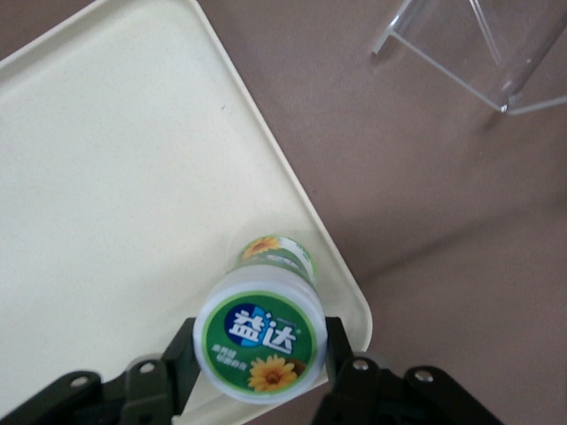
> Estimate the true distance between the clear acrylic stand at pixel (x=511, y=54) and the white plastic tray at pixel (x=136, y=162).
The distance is about 23.8 cm.
